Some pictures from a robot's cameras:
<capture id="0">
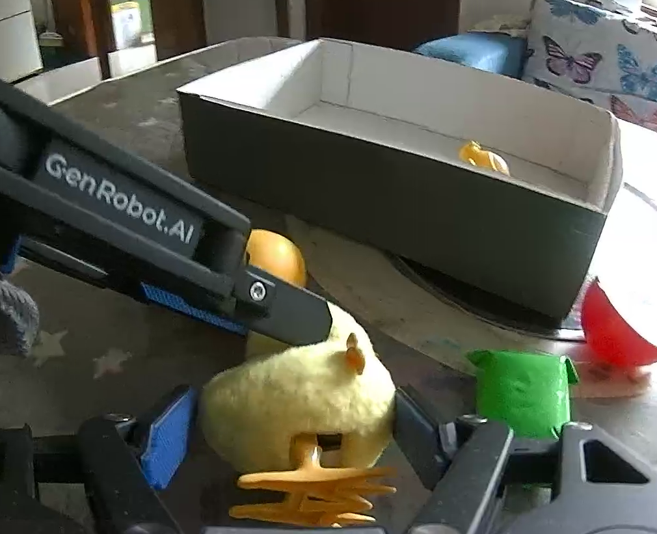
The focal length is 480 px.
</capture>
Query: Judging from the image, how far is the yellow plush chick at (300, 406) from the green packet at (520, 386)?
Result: About 9.7 cm apart.
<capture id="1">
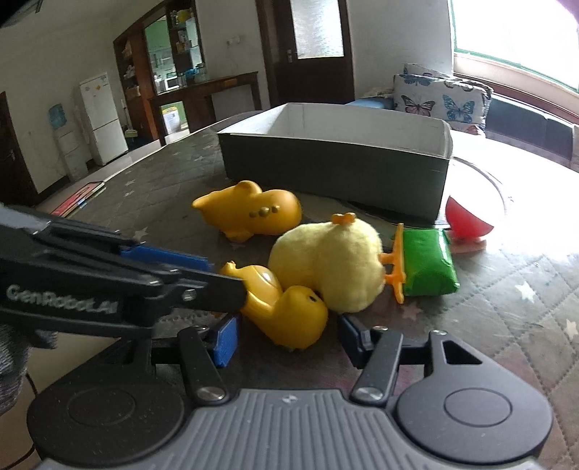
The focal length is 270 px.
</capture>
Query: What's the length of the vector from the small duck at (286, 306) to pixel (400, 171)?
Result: Estimated: 18.5 cm.
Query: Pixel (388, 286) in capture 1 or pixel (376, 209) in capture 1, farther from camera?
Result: My answer is pixel (376, 209) in capture 1.
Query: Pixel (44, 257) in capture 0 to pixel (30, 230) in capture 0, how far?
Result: Roughly 7.7 cm in a straight line.
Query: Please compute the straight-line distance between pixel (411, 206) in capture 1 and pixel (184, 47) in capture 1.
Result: Around 368.6 cm.
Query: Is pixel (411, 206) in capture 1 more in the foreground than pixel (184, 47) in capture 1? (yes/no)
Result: Yes
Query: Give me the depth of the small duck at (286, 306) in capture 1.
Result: Roughly 13.1 cm from the viewpoint.
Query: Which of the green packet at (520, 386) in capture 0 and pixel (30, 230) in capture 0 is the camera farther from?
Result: The green packet at (520, 386) in capture 0 is deeper.
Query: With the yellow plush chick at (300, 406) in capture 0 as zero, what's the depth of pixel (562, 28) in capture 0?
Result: About 125.1 cm further away.
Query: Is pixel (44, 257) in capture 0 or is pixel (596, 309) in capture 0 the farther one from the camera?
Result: I'd go with pixel (596, 309) in capture 0.
